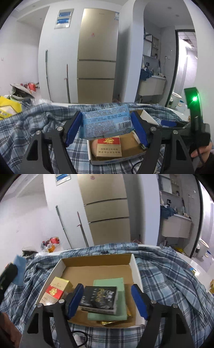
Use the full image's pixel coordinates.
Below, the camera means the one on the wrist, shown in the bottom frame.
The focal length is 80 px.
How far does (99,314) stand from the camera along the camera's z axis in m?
0.124

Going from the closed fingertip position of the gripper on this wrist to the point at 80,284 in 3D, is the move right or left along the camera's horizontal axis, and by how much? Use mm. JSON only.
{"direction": "left", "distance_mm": 39}

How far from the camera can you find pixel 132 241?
4.589 feet

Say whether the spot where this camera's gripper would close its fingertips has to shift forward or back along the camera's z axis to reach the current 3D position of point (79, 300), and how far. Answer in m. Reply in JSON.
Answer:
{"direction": "back", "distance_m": 0.038}

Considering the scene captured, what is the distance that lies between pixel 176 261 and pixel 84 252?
1.100 ft

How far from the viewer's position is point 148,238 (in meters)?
1.124

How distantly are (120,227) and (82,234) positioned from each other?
906mm

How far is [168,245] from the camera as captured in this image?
4.956 ft

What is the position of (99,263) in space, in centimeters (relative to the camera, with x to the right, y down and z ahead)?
(-2.1, -0.1, 25.7)

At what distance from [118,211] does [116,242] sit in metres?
0.429

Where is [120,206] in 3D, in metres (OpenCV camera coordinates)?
(0.169, -0.675, 0.794)

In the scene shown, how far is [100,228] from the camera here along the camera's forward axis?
1.002 meters

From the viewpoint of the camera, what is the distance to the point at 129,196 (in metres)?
1.024

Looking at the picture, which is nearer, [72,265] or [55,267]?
[55,267]

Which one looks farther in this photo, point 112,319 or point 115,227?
point 115,227

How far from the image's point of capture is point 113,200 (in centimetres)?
74.6

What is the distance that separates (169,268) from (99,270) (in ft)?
0.694

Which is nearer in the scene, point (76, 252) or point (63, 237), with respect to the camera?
point (76, 252)

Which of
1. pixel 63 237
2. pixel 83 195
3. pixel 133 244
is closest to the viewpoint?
pixel 133 244

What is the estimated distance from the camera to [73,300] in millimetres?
76

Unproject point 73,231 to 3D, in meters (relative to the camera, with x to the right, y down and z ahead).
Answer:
(-0.690, -0.662, 1.513)

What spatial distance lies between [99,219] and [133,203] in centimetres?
77.0

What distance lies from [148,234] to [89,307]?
1.275 meters

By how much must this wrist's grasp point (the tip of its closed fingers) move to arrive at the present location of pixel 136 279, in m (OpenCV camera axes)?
(0.066, 0.000, 0.049)

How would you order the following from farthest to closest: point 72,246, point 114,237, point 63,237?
point 72,246 > point 63,237 > point 114,237

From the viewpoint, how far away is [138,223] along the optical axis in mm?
1230

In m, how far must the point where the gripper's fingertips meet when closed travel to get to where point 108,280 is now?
0.056
